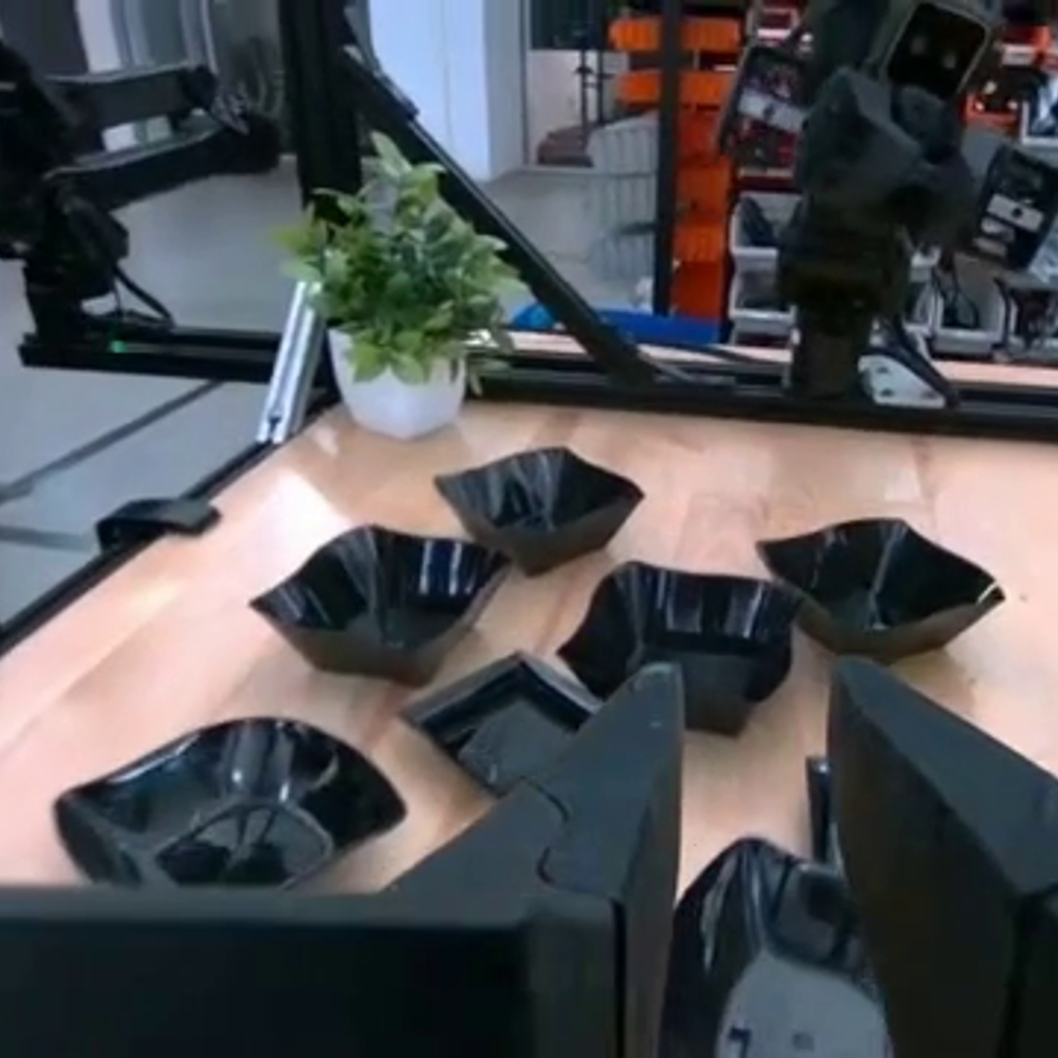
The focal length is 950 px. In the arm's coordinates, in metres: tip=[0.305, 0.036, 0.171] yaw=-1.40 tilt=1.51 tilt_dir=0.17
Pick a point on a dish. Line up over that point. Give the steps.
Dish: at (736, 941)
Going straight down, the gripper lands: below the picture
Error right in the picture ≈ 0.015 m
Error up in the picture ≈ 0.105 m
Picture right, in the arm's axes = (cos(yaw), sin(yaw)) = (cos(-1.40), sin(-1.40)) = (0.170, -0.985)
Picture up, in the arm's axes = (-sin(yaw), cos(yaw)) = (0.985, 0.170)
Move = error right × picture right + error up × picture up = 0.015 × (0.170, -0.985) + 0.105 × (0.985, 0.170) = (0.106, 0.003) m
New position = tip + move = (0.305, 0.036) + (0.106, 0.003) = (0.411, 0.039) m
Length of the move = √(0.106² + 0.003²) = 0.106 m
Lined up before moving (within 0.02 m)? 0.106 ≥ 0.02, so no
